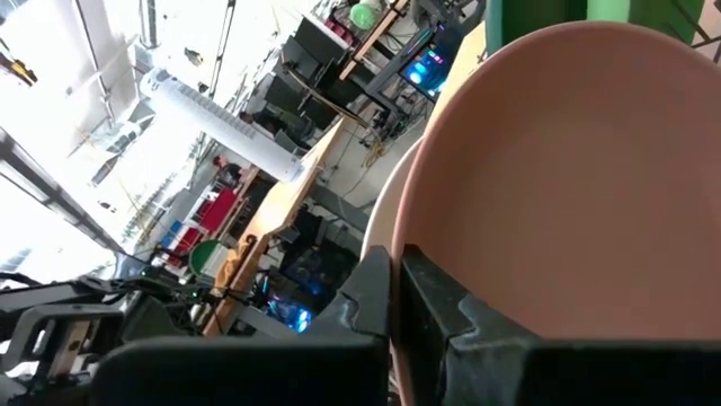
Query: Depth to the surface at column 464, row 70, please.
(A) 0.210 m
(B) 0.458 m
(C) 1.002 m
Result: (C) 1.002 m
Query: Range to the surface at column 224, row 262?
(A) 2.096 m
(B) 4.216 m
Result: (A) 2.096 m
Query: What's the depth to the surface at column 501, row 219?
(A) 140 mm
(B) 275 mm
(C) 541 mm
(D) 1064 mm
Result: (A) 140 mm
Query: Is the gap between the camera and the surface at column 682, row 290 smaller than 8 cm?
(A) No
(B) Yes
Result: (A) No
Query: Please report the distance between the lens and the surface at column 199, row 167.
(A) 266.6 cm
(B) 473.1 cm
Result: (B) 473.1 cm
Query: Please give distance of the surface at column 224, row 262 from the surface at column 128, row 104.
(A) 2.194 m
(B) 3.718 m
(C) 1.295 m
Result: (B) 3.718 m
